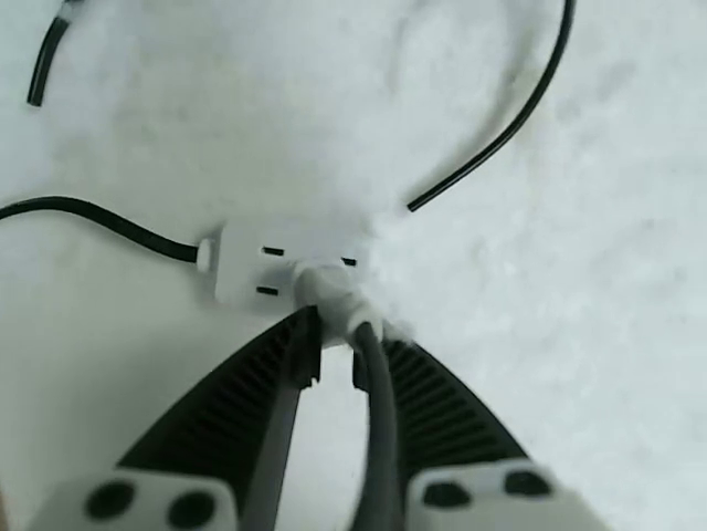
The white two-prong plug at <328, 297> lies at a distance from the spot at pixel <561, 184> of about eight centimetres.
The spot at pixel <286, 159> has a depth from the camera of sixteen centimetres.
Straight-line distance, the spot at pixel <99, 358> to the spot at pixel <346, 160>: eleven centimetres.
